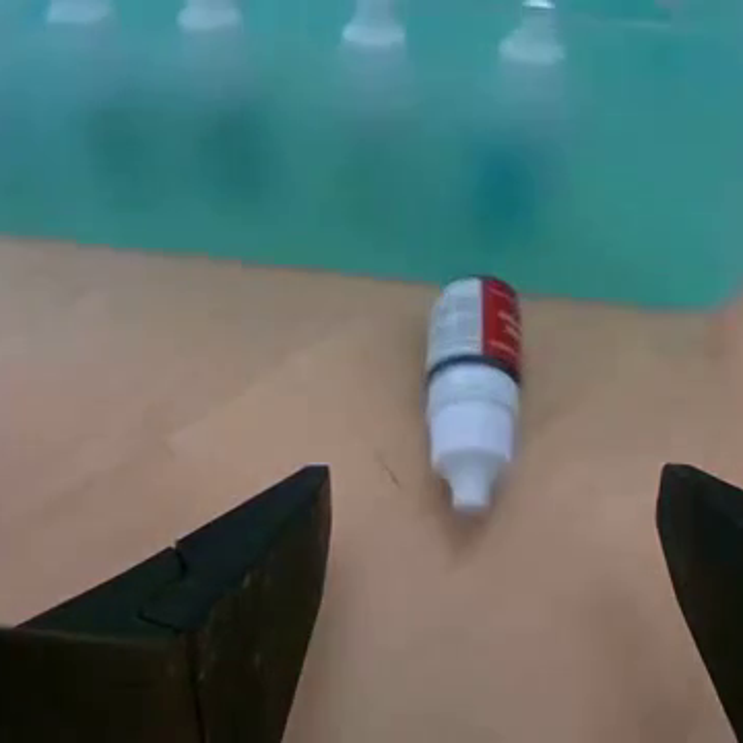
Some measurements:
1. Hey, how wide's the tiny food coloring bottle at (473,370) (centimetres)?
The breadth of the tiny food coloring bottle at (473,370) is about 1.7 centimetres.
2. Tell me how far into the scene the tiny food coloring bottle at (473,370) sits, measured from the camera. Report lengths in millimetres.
From the viewpoint of this photo, the tiny food coloring bottle at (473,370) is 122 millimetres away.
